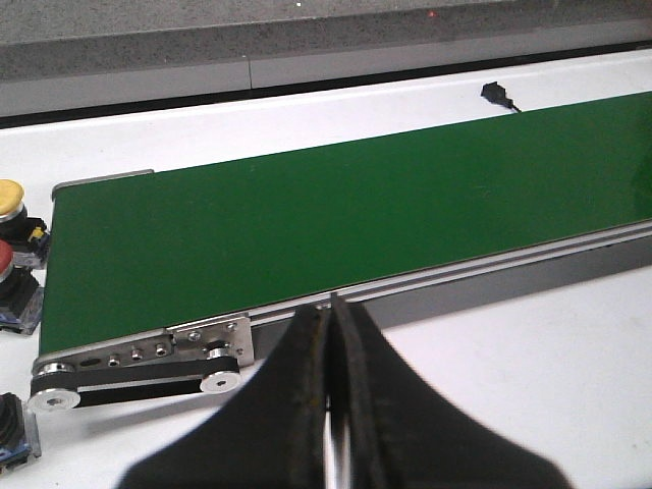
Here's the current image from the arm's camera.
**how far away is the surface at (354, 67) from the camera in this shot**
609 mm

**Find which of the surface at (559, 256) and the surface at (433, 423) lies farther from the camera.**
The surface at (559, 256)

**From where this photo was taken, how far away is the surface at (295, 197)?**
400 mm

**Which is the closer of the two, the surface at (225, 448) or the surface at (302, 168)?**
The surface at (225, 448)

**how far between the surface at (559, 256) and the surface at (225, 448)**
380 mm

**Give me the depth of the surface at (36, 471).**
326 mm

